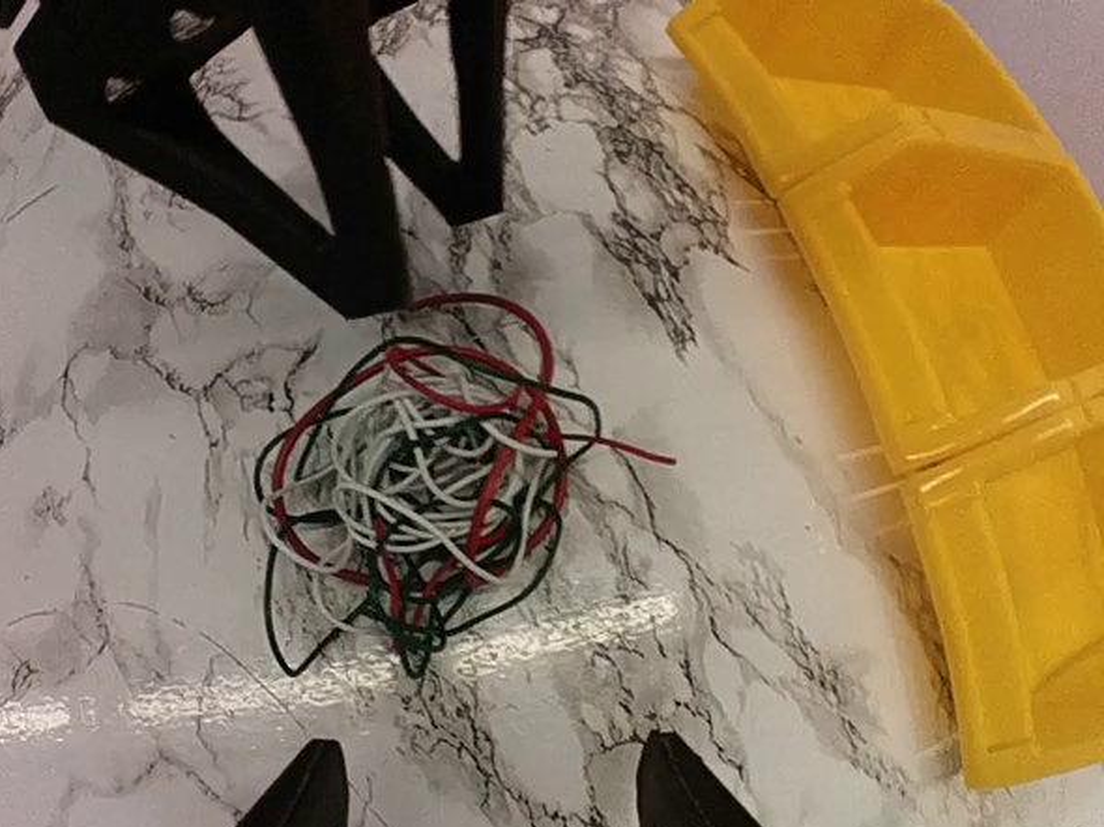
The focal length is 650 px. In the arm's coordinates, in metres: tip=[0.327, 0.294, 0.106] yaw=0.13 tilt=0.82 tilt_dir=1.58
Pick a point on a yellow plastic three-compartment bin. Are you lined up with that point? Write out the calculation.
Yellow plastic three-compartment bin: pixel (944, 219)
Spot straight below the gripper: (457, 725)
Error right in the image ≈ 0.230 m
Error up in the image ≈ 0.200 m
Image right, in the arm's axes = (cos(yaw), sin(yaw)) = (cos(0.13), sin(0.13)) = (0.992, 0.130)
Image up, in the arm's axes = (-sin(yaw), cos(yaw)) = (-0.130, 0.992)
Move = error right × image right + error up × image up = 0.230 × (0.992, 0.130) + 0.200 × (-0.130, 0.992) = (0.202, 0.228) m
Goal = tip + move = (0.327, 0.294) + (0.202, 0.228) = (0.529, 0.522) m
Distance to move = √(0.202² + 0.228²) = 0.305 m
Lined up (within 0.02 m)? 0.305 ≥ 0.02, so no
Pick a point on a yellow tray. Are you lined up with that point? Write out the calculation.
Yellow tray: pixel (807, 79)
Spot straight below the gripper: (457, 725)
Error right in the image ≈ 0.199 m
Error up in the image ≈ 0.316 m
Image right, in the arm's axes = (cos(yaw), sin(yaw)) = (cos(0.13), sin(0.13)) = (0.992, 0.130)
Image up, in the arm's axes = (-sin(yaw), cos(yaw)) = (-0.130, 0.992)
Move = error right × image right + error up × image up = 0.199 × (0.992, 0.130) + 0.316 × (-0.130, 0.992) = (0.156, 0.339) m
Goal = tip + move = (0.327, 0.294) + (0.156, 0.339) = (0.483, 0.633) m
Distance to move = √(0.156² + 0.339²) = 0.373 m
Lined up (within 0.02 m)? 0.373 ≥ 0.02, so no
